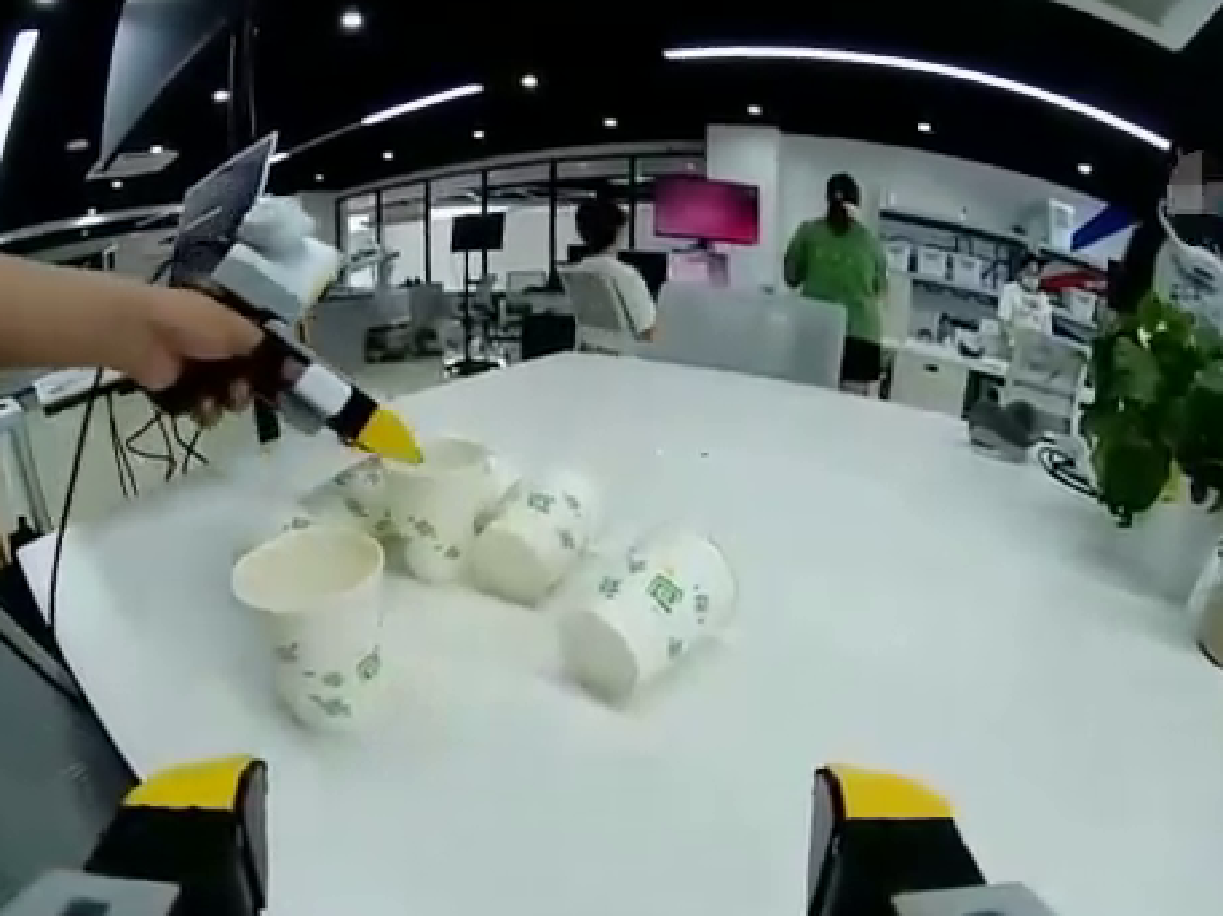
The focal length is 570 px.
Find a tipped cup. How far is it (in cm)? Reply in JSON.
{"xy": [646, 609], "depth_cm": 26.3}
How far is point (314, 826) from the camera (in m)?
0.20
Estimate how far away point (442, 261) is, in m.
5.23
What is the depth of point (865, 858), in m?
0.07
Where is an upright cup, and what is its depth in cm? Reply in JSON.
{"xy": [311, 614], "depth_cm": 20.9}
